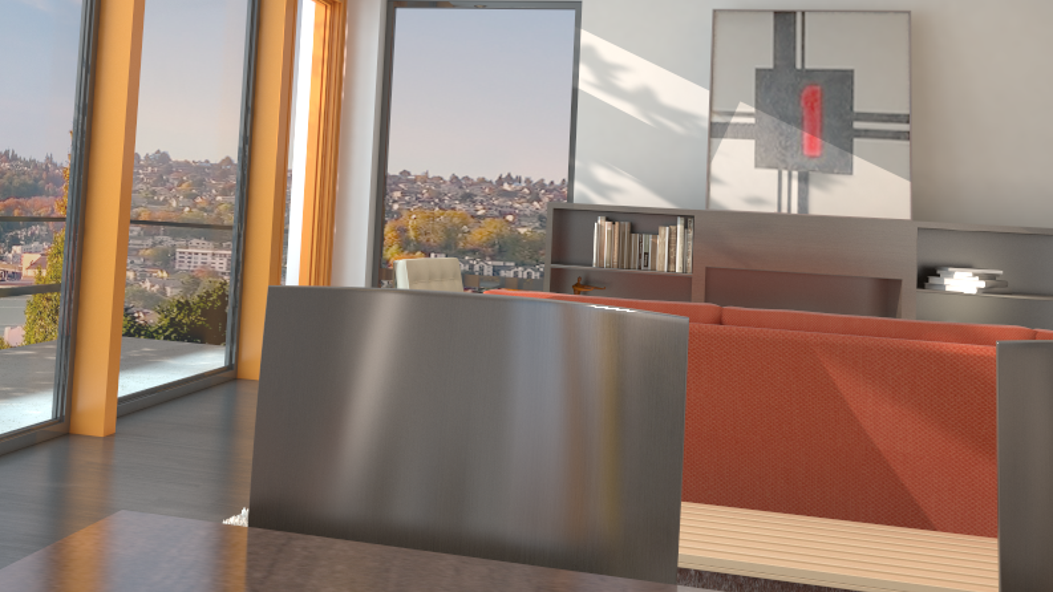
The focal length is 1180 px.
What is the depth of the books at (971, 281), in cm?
692.5
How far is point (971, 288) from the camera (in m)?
6.903
